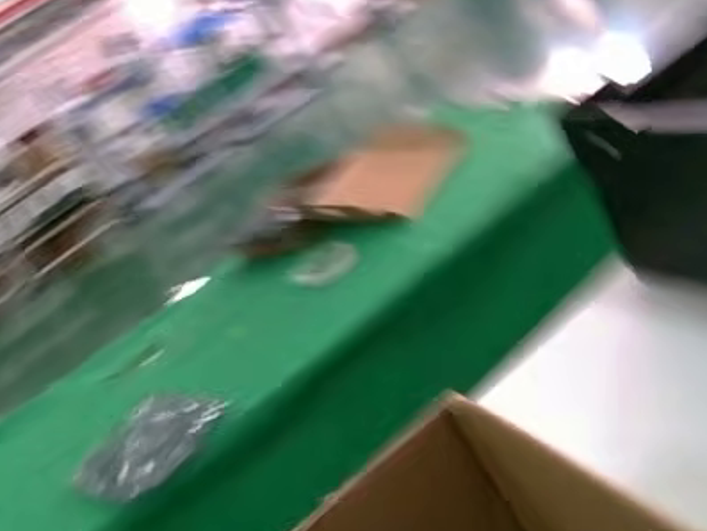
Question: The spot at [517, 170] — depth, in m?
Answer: 0.986

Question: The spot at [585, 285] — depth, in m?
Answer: 0.964

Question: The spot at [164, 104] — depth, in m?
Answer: 5.943

